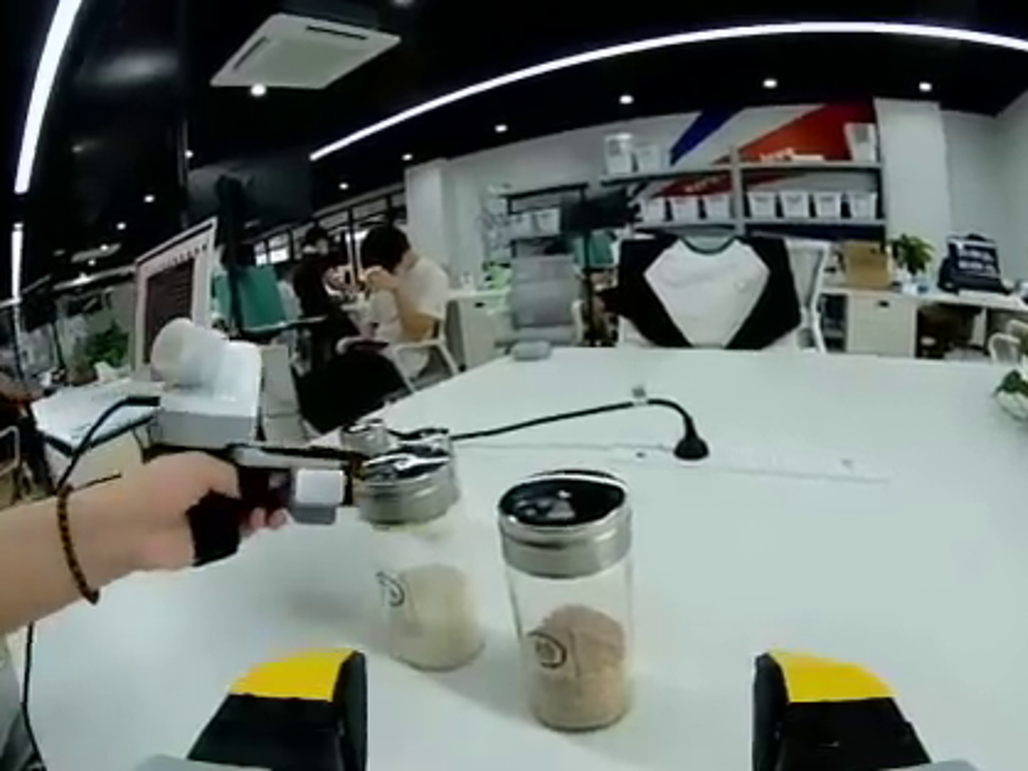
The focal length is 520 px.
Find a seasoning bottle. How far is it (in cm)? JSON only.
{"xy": [560, 518], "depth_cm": 19.0}
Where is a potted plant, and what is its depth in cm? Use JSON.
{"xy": [913, 252], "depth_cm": 240.1}
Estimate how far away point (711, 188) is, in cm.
462.9
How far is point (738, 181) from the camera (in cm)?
436.7
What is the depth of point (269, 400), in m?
2.034
